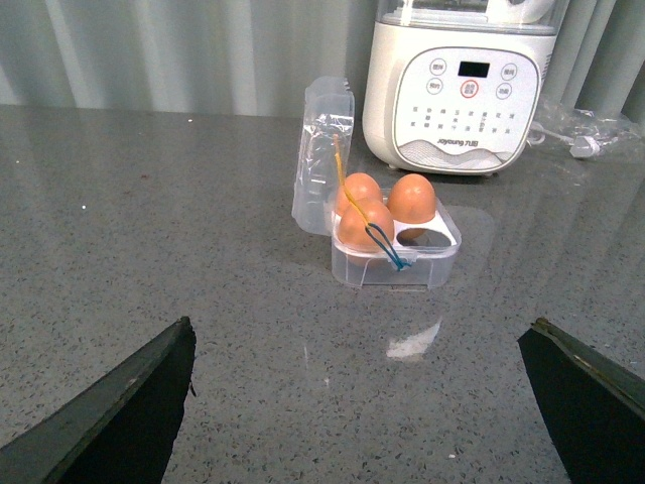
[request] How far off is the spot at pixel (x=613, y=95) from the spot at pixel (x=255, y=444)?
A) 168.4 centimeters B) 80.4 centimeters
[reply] B) 80.4 centimeters
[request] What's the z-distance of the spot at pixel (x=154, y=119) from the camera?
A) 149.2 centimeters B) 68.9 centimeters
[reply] B) 68.9 centimeters
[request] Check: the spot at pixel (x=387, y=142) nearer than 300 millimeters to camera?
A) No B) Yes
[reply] A) No
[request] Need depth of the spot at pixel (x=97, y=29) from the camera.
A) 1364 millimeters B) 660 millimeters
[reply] B) 660 millimeters
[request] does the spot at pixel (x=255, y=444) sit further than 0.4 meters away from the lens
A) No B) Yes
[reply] A) No
